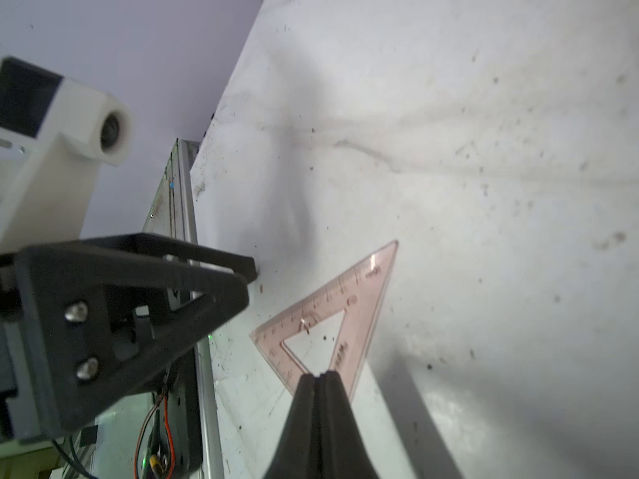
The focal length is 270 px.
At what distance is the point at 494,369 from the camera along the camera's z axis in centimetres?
8.0

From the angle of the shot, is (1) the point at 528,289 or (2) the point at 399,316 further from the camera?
(2) the point at 399,316

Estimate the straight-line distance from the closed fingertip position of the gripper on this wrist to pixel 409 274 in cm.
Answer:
5.1

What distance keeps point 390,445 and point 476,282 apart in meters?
0.064

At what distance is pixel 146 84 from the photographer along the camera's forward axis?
365mm

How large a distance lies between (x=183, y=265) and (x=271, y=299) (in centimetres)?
6.5

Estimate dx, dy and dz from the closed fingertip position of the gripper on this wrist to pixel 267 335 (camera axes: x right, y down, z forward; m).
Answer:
(-0.032, 0.007, 0.072)

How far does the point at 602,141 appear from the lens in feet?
0.230

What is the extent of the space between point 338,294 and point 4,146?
0.165 m

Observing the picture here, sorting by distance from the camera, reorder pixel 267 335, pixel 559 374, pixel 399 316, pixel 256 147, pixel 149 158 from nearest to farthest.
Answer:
pixel 559 374
pixel 399 316
pixel 267 335
pixel 256 147
pixel 149 158

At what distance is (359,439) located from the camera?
66 millimetres

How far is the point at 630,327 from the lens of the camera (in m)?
0.062

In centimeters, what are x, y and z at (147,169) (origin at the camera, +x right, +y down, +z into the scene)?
(-29.6, -11.4, 45.8)

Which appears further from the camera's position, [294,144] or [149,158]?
[149,158]

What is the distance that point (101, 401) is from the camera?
10.3 centimetres

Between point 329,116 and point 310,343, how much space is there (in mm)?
119

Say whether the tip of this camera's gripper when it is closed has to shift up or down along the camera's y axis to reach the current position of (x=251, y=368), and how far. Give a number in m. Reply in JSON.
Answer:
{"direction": "down", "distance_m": 0.029}

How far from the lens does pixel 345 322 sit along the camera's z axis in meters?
0.124

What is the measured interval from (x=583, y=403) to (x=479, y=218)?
5.0cm

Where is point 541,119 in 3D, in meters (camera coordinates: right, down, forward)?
(0.067, -0.034, 0.080)

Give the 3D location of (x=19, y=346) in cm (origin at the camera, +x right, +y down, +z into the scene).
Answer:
(-10.8, 3.6, 9.7)

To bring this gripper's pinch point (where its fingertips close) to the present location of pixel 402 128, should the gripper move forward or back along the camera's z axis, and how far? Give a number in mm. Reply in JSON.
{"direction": "forward", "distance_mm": 21}

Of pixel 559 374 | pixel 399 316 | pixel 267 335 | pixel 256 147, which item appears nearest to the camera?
pixel 559 374

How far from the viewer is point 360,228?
0.412 ft

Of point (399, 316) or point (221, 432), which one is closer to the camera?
point (399, 316)

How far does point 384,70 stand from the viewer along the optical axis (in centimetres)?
13.0
